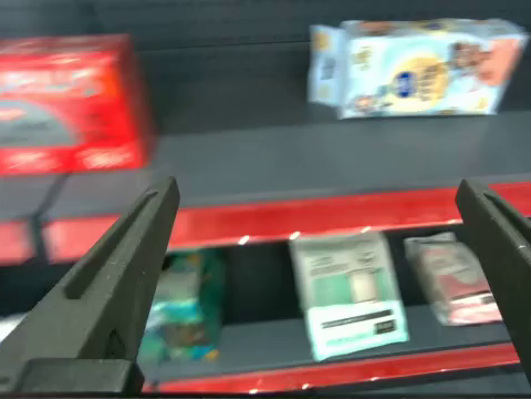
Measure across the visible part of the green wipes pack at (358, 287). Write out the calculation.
Real span ≈ 18.7 cm
Edge pixels: (301, 301), (395, 279)
Span in the image = √((395 - 301)² + (301 - 279)²) = 97 px
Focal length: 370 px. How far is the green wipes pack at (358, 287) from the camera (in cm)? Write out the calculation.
Distance from the camera = focal length × real span / span in the image = 370 × 18.7 / 97 = 71.3 cm
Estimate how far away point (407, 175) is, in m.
0.41
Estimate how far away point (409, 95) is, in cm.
47.2
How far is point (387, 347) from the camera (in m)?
0.69
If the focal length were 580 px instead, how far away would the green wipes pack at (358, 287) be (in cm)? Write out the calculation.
Distance from the camera = focal length × real span / span in the image = 580 × 18.7 / 97 = 111.8 cm
